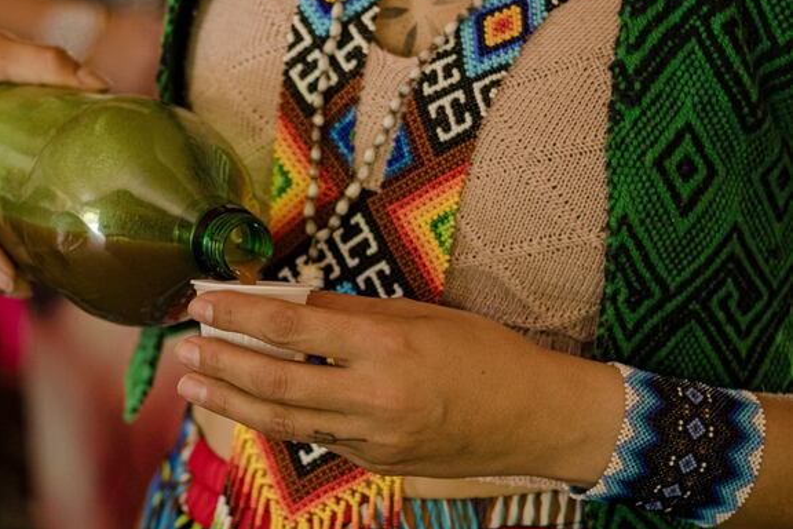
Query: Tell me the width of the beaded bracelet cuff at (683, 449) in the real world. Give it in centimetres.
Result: Roughly 6.5 cm
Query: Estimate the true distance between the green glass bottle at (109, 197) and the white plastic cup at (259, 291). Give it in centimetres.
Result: Roughly 12.5 cm
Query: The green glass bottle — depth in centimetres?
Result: Roughly 74.2 cm
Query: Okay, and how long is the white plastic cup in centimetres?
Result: Roughly 4.5 cm
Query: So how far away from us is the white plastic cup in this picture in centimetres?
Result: Roughly 64.9 cm
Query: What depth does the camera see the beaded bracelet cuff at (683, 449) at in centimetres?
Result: Roughly 69.9 cm
